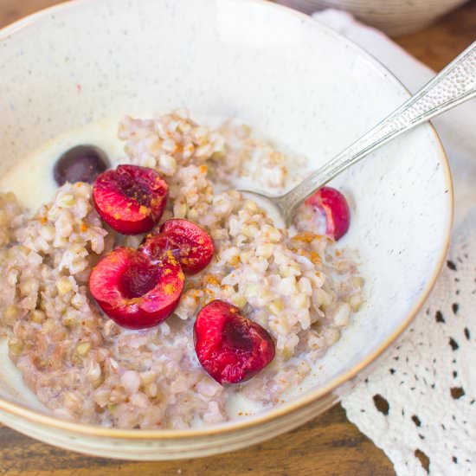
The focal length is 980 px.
I'm curious how wide the halved cherry near (137,287) is. (in centimeters) Answer in JSON. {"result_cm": 2.4}
